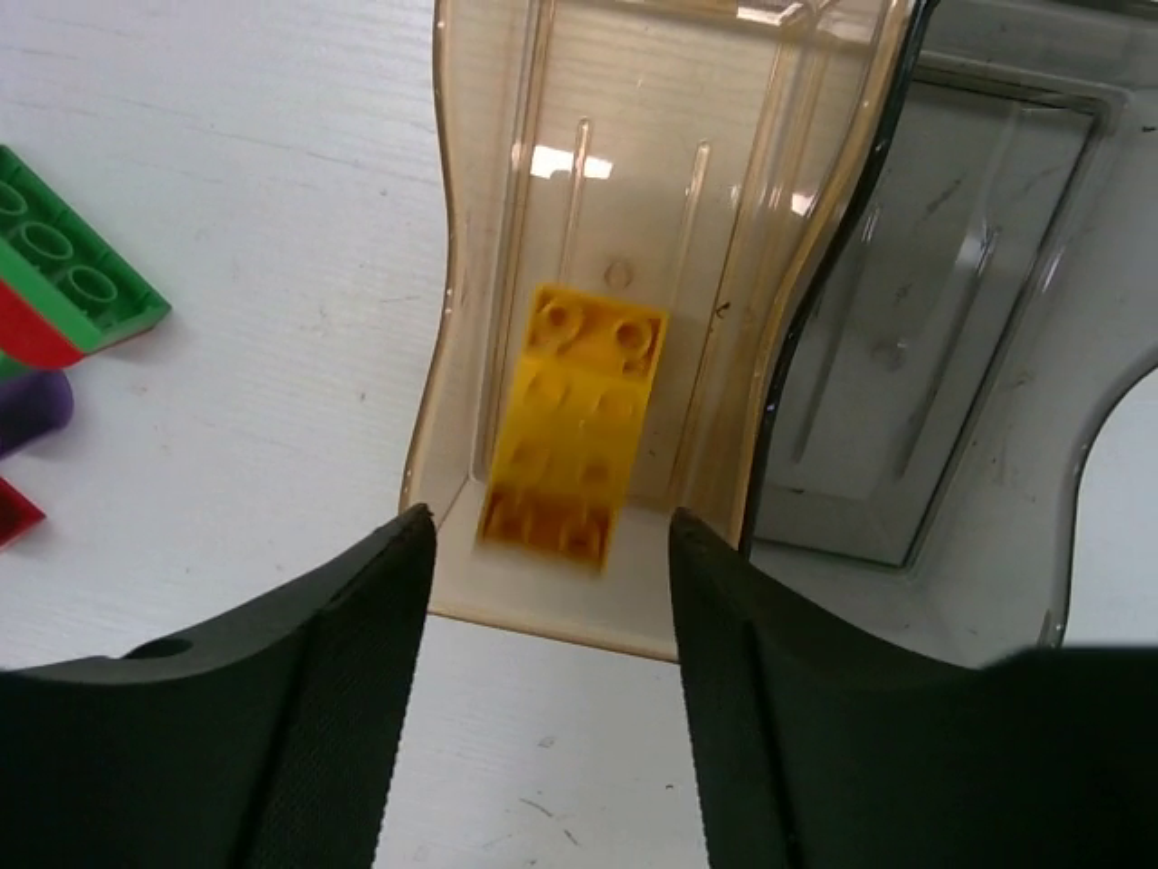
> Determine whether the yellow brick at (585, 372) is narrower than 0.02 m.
No.
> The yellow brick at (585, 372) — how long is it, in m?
0.065 m.
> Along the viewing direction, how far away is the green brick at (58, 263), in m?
0.201 m.
